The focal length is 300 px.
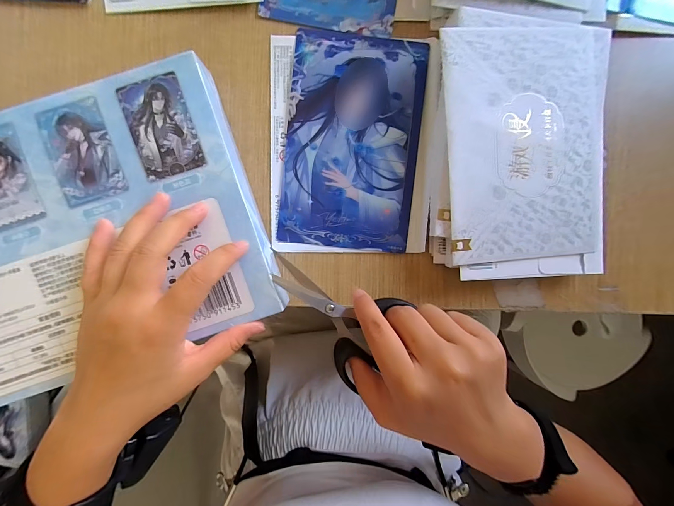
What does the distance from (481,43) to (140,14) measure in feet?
0.89

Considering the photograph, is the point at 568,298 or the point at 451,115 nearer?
the point at 451,115

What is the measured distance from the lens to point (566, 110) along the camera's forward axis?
233 mm

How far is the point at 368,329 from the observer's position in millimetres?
189

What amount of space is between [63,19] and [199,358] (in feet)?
0.94

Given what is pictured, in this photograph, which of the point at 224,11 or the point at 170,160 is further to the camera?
the point at 224,11

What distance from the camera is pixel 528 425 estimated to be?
8.12 inches

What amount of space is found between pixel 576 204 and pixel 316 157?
8.36 inches

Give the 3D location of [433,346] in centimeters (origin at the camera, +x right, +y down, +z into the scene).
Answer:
(5.7, 5.5, 17.3)

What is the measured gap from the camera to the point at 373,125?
0.805ft

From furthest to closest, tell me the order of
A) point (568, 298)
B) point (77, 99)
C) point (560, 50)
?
point (568, 298)
point (560, 50)
point (77, 99)

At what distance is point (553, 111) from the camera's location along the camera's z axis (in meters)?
0.23

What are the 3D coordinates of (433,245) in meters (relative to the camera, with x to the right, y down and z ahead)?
(0.081, -0.007, 0.251)

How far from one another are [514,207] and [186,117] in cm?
25.0

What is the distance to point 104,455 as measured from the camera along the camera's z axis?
179 mm

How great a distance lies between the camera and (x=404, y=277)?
0.842ft

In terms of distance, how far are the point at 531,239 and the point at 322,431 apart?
292mm

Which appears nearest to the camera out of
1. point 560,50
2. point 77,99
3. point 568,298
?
point 77,99

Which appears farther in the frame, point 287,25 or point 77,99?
point 287,25

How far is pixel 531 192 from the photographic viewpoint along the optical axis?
232 millimetres

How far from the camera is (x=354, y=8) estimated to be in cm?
24.3

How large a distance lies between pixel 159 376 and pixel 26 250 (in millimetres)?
132

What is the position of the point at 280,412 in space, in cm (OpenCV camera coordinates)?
(-7.0, 19.7, 36.9)
